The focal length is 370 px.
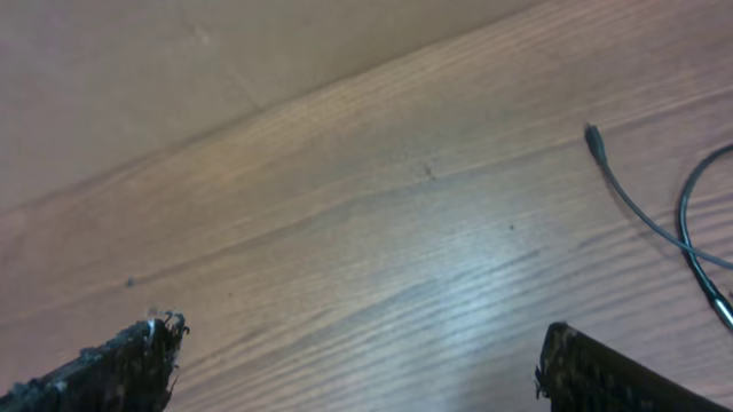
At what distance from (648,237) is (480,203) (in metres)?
0.13

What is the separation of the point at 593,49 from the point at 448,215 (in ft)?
0.72

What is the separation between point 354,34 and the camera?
0.39 meters

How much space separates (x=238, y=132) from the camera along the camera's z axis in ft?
1.51

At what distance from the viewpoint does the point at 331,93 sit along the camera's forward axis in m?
0.44

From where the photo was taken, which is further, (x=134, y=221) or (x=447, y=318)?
(x=134, y=221)

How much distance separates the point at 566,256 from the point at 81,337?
0.51 m

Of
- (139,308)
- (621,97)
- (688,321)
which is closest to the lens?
(688,321)

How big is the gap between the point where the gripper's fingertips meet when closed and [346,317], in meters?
0.26

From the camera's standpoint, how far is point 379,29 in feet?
1.29

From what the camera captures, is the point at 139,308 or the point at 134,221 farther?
the point at 134,221

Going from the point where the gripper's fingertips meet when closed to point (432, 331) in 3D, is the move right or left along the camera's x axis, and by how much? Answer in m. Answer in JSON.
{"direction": "right", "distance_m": 0.059}

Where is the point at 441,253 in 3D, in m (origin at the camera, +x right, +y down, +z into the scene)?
(0.070, 0.045, 0.337)

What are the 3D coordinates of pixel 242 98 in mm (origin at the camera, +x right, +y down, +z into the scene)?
(-144, -125, 441)

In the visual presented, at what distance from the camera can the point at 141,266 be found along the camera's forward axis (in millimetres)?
430

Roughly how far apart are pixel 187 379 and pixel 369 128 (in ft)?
1.03

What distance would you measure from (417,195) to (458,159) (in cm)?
5.3

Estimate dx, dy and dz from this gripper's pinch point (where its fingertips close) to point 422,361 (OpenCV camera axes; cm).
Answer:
(4.9, 9.7, 21.6)

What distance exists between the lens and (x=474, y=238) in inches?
13.11

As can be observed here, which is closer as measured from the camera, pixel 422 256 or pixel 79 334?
pixel 422 256

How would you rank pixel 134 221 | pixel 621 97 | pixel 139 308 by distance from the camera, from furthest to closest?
pixel 134 221 > pixel 139 308 > pixel 621 97

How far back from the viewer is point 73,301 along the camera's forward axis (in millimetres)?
440

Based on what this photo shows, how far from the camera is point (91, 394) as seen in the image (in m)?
0.07

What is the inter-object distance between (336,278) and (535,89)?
27.0 centimetres

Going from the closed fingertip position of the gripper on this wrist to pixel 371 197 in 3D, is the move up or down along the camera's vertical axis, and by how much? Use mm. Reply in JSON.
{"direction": "up", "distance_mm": 41}

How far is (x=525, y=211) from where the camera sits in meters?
0.33

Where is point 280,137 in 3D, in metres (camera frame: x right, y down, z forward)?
(-0.098, -0.077, 0.437)
